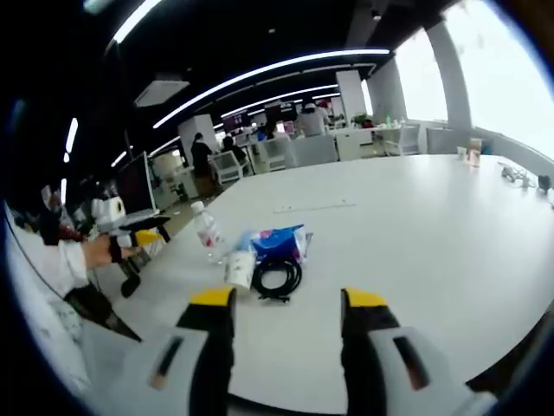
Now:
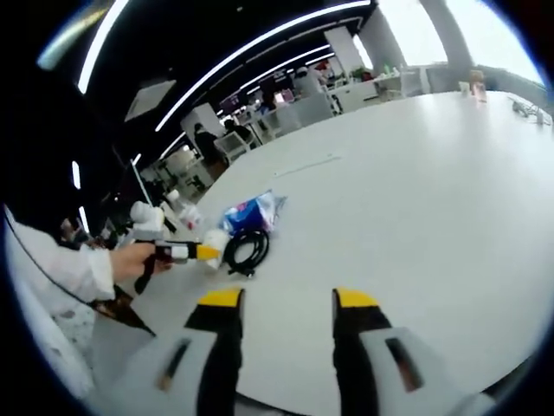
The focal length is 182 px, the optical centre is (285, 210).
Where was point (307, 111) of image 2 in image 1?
[313, 149]
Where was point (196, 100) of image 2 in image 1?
[200, 108]
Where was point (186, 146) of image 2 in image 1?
[177, 152]
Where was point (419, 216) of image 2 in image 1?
[424, 262]
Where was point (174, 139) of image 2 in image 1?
[167, 141]
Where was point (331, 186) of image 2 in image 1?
[351, 230]
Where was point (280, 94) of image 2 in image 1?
[281, 124]
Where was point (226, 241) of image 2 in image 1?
[254, 265]
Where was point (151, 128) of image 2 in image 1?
[151, 123]
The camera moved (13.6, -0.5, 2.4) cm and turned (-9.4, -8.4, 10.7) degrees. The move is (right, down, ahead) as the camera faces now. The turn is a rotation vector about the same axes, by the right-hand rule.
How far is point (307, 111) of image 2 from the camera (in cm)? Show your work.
Match in image 1: (313, 149)
Lens distortion: too large to triangulate
Depth ≈ 125.9 cm
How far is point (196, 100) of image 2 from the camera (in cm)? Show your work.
Match in image 1: (200, 108)
Lens distortion: too large to triangulate
Depth ≈ 466.2 cm
